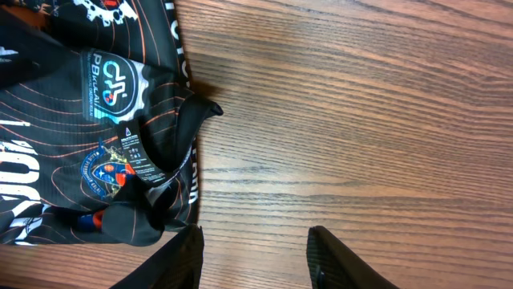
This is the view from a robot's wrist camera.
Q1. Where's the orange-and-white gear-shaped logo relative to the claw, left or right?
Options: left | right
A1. left

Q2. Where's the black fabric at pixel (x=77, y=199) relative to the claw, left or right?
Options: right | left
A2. left

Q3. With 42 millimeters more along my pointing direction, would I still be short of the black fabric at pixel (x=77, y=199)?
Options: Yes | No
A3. Yes

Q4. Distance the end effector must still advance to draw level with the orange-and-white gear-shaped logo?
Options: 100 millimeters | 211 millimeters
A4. 100 millimeters

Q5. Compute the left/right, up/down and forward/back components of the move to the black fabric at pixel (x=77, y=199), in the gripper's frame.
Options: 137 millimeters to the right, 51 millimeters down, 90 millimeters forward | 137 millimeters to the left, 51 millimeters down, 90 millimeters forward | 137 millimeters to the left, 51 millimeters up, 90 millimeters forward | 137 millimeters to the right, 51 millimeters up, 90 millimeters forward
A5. 137 millimeters to the left, 51 millimeters down, 90 millimeters forward

